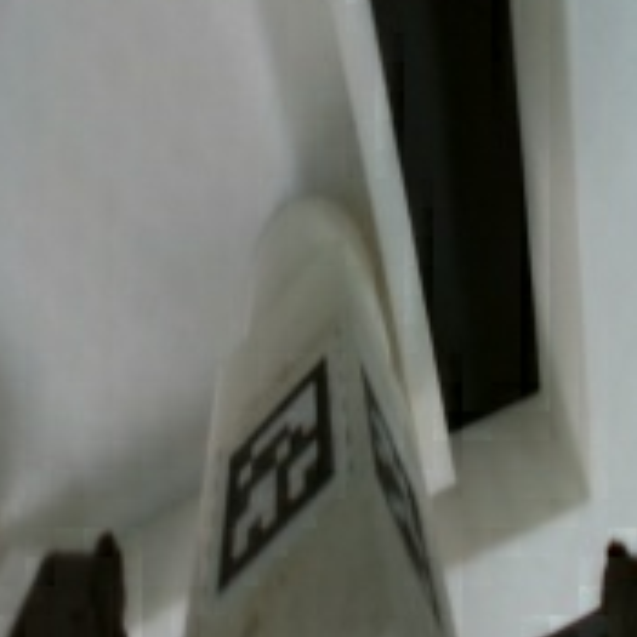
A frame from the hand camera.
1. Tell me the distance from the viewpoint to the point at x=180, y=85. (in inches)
Approximately 5 in.
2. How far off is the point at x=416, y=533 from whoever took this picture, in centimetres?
Close to 9 cm.
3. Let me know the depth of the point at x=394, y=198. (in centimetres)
It's roughly 12 cm from the lens.
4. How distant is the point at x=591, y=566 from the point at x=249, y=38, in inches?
4 in
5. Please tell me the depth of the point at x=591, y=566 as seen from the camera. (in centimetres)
14 cm from the camera.
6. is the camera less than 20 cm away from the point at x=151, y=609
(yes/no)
Yes
